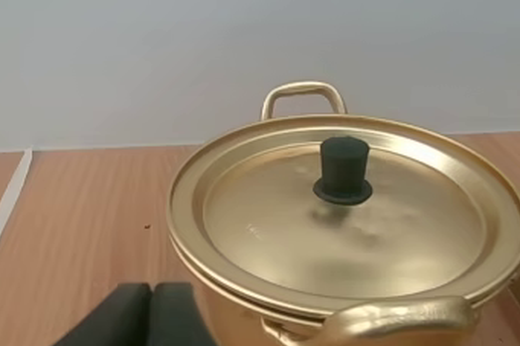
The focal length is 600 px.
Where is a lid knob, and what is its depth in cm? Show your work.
Location: (342, 186)
Edges: (343, 137), (343, 205)
Size in the image = 205 - 137 = 68 px
Physical size ≈ 3.2 cm
Distance from the camera = focal length * physical size / size in the image = 600 * 3.2 / 68 = 28.2 cm
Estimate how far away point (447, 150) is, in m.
0.322
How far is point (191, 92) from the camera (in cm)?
47.3
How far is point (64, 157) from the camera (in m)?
0.484
